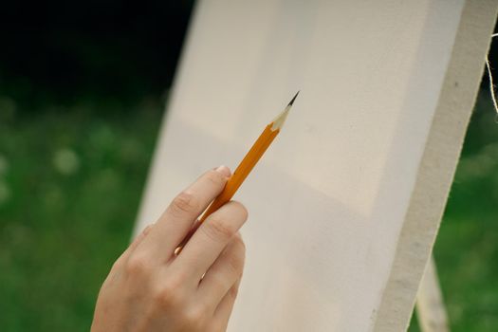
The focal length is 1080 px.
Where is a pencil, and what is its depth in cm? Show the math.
Position in the image: (244, 167)
Endpoints: (177, 252), (297, 93)
Apparent size = √((297 - 177)² + (252 - 93)²) = 199 px
Actual size ≈ 10.5 cm
Depth = focal length · actual size / apparent size = 1080 · 10.5 / 199 = 57.0 cm
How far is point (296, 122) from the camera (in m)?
0.654
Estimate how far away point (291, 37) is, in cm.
71.4
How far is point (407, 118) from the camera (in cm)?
52.8
